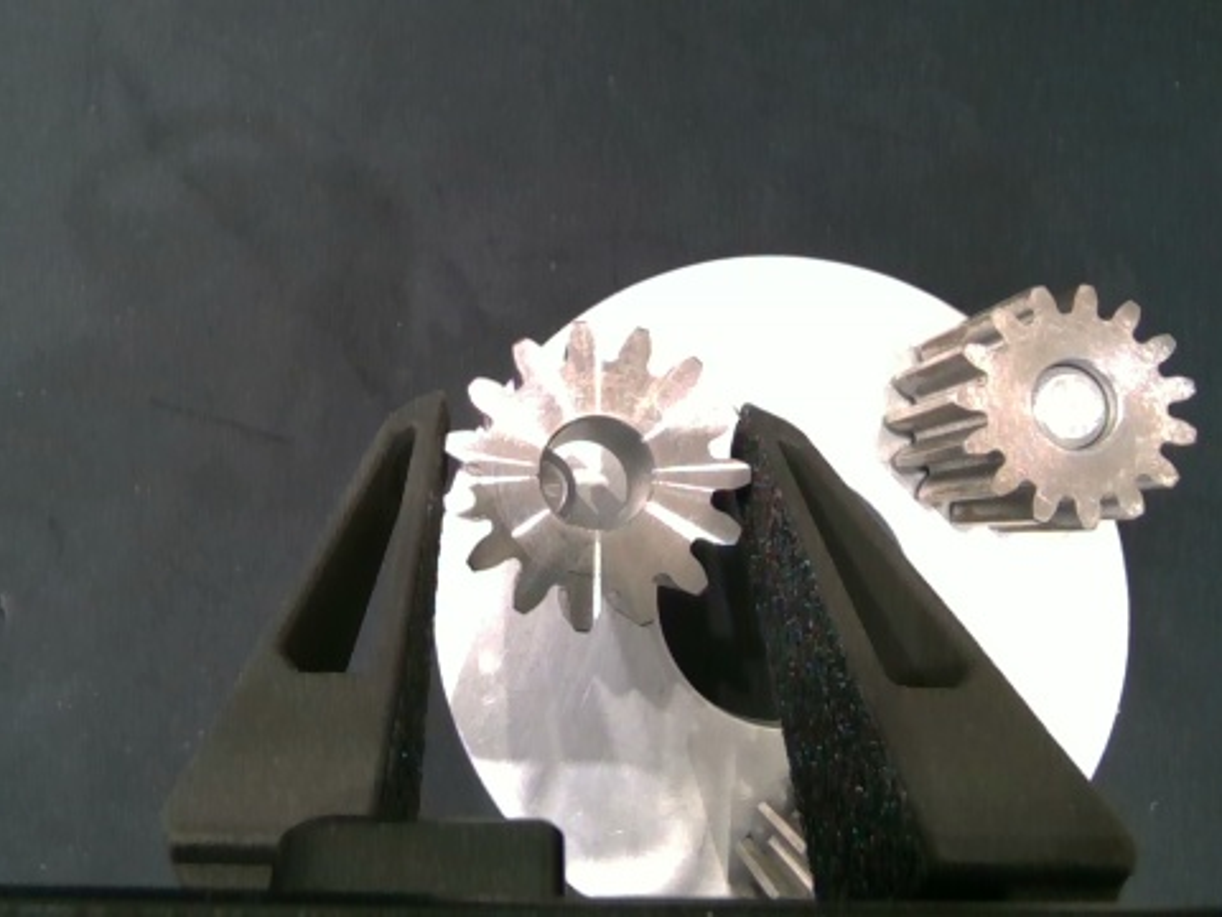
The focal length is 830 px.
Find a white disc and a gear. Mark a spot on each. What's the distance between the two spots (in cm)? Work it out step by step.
White disc: pixel (607, 752), depth ≈ 15.8 cm
Gear: pixel (1037, 421), depth ≈ 13.9 cm
Gap across the image ≈ 9.5 cm
Depth gap = 15.8 - 13.9 = 1.9 cm
Distance = sqrt(gap across the image^2 + depth gap^2) = sqrt(9.5^2 + 1.9^2) = 9.7 cm
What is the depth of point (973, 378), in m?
0.141
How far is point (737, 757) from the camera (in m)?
0.158
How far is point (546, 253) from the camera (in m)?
0.175
